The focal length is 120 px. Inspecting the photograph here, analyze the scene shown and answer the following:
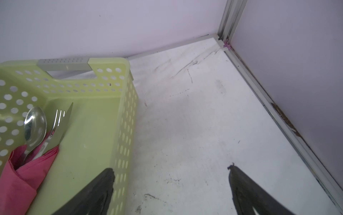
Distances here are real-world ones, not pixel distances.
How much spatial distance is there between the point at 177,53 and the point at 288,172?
29.1 cm

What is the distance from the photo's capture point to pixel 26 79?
203 millimetres

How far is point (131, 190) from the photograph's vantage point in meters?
0.175

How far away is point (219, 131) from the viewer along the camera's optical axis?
21.1cm

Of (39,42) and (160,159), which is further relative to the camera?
(39,42)

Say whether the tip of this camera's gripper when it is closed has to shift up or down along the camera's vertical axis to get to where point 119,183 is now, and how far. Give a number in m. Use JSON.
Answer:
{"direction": "down", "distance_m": 0.039}

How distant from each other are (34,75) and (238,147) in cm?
35.3

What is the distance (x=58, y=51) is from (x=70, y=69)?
0.416 feet

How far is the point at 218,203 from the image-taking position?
167 mm

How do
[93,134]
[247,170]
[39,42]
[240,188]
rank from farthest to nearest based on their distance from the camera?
[39,42]
[93,134]
[247,170]
[240,188]

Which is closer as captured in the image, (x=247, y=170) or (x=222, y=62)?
(x=247, y=170)

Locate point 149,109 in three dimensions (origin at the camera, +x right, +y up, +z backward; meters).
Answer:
(-0.037, -0.010, -0.231)

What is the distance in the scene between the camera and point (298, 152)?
0.642 feet

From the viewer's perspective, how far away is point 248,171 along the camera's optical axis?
0.183 m

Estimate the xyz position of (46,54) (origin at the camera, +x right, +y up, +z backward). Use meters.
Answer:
(-0.262, 0.099, -0.257)

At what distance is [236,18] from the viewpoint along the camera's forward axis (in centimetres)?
30.3

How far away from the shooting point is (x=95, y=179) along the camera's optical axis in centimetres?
7.8

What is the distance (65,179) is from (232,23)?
0.467 metres

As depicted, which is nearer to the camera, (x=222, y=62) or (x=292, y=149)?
(x=292, y=149)

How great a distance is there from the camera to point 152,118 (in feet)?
0.730

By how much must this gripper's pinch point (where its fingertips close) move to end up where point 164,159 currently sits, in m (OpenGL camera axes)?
(-0.007, -0.032, -0.097)

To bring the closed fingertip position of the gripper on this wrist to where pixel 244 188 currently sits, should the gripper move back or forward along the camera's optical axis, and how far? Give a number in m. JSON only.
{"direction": "back", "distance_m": 0.021}

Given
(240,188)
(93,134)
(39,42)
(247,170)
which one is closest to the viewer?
(240,188)

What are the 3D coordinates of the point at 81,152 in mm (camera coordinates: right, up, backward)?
(-146, -75, -199)

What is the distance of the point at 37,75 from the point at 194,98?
0.273 m

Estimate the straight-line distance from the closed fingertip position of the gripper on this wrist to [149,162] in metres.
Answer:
0.106

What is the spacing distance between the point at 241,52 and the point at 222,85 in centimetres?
14.0
